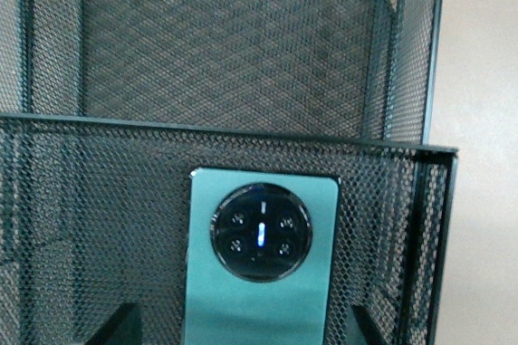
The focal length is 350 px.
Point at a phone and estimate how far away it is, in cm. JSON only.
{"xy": [254, 284], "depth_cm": 16.5}
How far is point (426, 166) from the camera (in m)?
0.16
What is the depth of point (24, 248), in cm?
24.2
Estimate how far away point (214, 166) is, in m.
0.17
